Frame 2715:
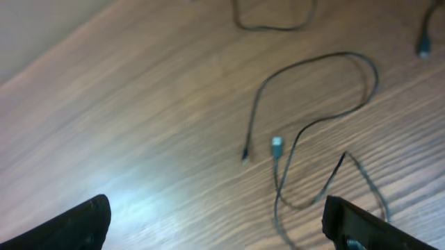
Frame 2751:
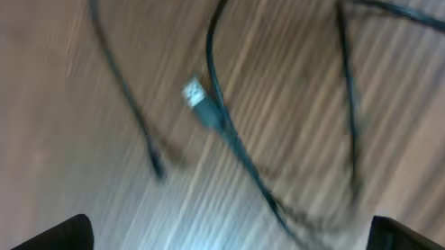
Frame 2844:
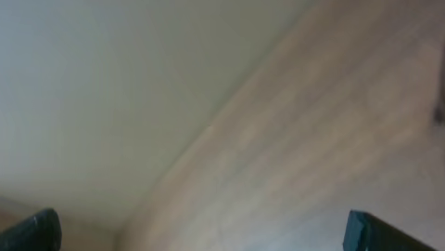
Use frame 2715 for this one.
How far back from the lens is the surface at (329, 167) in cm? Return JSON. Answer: {"answer_cm": 33.1}
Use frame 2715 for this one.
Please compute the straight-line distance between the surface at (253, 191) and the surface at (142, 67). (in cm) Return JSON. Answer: {"answer_cm": 33.5}
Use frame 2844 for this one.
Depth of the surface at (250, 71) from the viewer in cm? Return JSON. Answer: {"answer_cm": 72.4}
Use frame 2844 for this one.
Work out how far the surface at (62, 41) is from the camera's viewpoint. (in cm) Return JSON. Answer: {"answer_cm": 64.0}
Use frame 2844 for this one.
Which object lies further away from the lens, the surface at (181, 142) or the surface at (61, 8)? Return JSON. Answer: {"answer": "surface at (181, 142)"}
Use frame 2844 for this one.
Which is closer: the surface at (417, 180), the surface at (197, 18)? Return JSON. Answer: {"answer": "surface at (417, 180)"}
